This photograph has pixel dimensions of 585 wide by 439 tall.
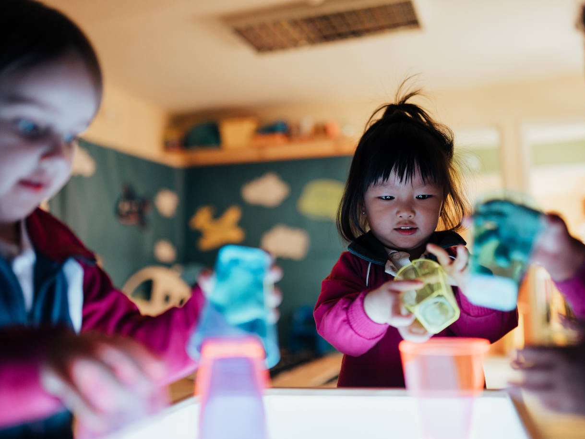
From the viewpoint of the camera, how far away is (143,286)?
3183mm

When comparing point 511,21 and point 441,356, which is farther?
point 511,21

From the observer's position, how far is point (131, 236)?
10.5ft

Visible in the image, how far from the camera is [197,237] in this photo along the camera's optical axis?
3.71 meters

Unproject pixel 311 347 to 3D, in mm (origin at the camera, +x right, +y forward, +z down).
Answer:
(116, 3157, 790)

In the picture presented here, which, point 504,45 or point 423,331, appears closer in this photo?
point 423,331

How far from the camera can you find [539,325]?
306 cm

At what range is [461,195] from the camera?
805 mm

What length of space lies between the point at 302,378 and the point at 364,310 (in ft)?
5.24

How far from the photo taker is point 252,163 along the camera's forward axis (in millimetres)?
3537

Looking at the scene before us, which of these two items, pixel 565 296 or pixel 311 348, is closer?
pixel 565 296

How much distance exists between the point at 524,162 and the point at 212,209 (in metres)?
2.09

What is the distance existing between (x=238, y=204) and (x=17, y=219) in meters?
3.06

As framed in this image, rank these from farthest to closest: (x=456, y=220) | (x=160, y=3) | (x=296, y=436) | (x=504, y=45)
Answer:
(x=504, y=45) > (x=160, y=3) > (x=456, y=220) > (x=296, y=436)

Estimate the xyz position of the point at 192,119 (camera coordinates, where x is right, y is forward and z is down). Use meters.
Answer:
(-0.75, 3.77, -0.74)

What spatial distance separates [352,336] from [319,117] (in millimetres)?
2947

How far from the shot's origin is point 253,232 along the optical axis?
3.54 m

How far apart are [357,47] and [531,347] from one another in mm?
2375

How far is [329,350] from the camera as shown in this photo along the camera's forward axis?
121 inches

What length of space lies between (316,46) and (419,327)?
2215 mm

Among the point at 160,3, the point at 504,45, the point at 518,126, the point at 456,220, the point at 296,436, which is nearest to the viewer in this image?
the point at 296,436

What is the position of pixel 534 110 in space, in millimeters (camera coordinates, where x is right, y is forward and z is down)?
(1479, 3134, -666)

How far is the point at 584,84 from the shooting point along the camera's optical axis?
3.04 metres
